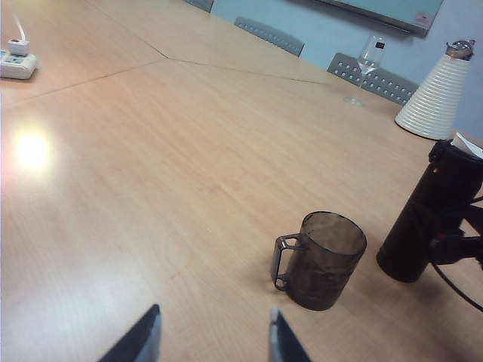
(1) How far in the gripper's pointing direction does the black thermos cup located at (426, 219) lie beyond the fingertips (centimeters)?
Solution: 21.7 centimeters.
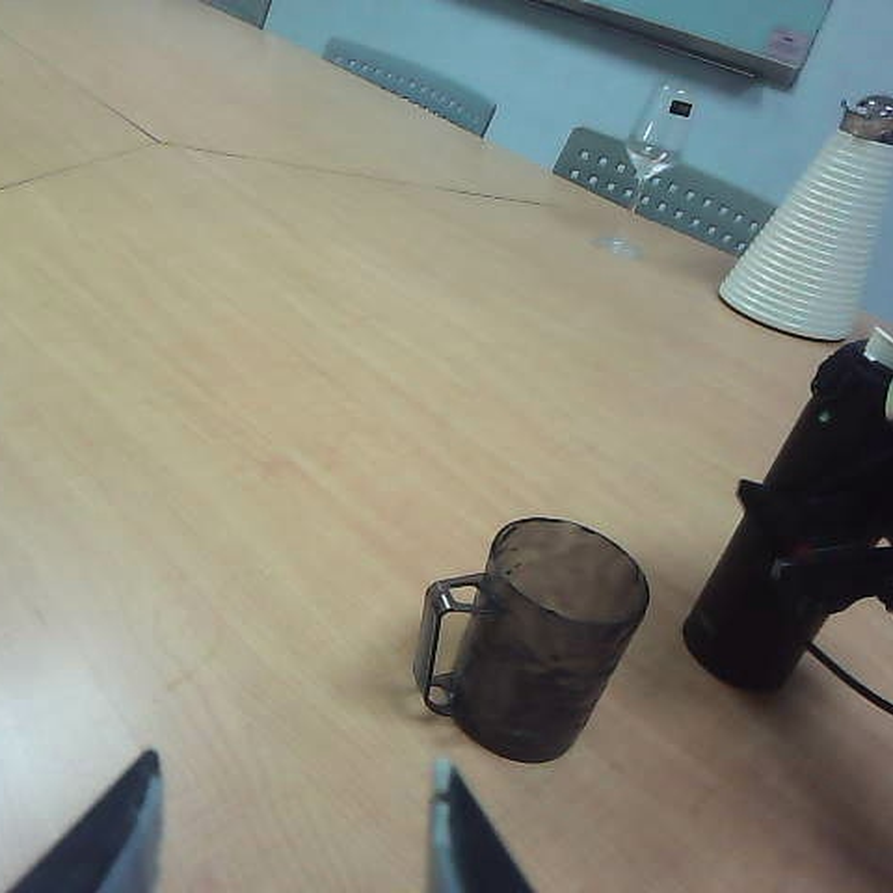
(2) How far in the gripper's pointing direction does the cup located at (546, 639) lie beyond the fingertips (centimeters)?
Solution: 14.3 centimeters.
